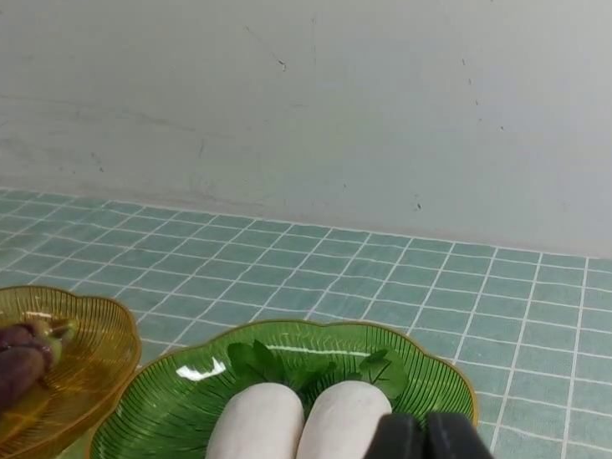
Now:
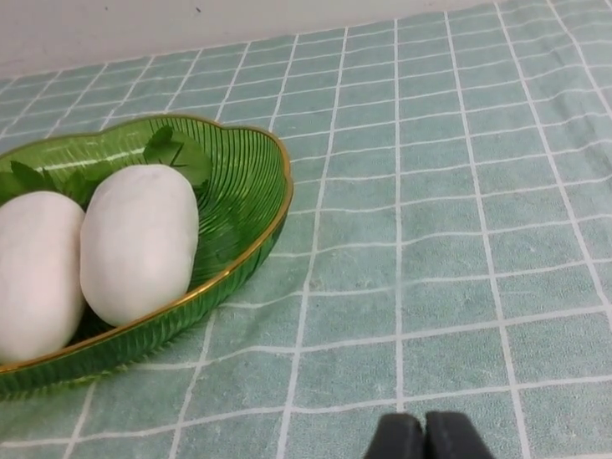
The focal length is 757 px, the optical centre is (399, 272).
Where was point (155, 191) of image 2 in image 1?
[367, 419]
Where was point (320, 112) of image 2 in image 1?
[504, 344]
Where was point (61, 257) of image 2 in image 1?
out of view
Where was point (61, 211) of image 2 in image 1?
[290, 409]
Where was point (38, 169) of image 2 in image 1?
[271, 347]
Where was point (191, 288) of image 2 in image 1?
out of view
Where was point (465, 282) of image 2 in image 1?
out of view
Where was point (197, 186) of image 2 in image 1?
[391, 398]
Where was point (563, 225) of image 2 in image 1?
out of view
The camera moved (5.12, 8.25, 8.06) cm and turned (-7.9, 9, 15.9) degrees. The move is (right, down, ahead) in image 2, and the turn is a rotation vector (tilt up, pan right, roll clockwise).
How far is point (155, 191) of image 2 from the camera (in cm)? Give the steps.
Same point in image 1: (367, 419)
Lens distortion: small
With the camera's turn undone = (367, 419) rotated by (7.9, -9, -15.9) degrees = (277, 335)
Disparity in y = 335 - 191 = 144 px
Pixels from centre = 335 - 272 = 63 px
Depth = (focal length * move down - pixels from centre * move ahead) / disparity = (757 * 8.25 - 63 * 8.06) / 144 = (6245.25 - 507.78) / 144 = 5737.47 / 144 = 39.8 cm
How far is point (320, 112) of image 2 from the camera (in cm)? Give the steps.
Same point in image 1: (504, 344)
Lens distortion: small
With the camera's turn undone = (504, 344) rotated by (7.9, -9, -15.9) degrees = (387, 225)
Disparity in y = 225 - 112 = 113 px
Pixels from centre = 225 - 272 = -47 px
Depth = (focal length * move down - pixels from centre * move ahead) / disparity = (757 * 8.25 - (-47) * 8.06) / 113 = (6245.25 - (-378.82)) / 113 = 6624.07 / 113 = 58.6 cm
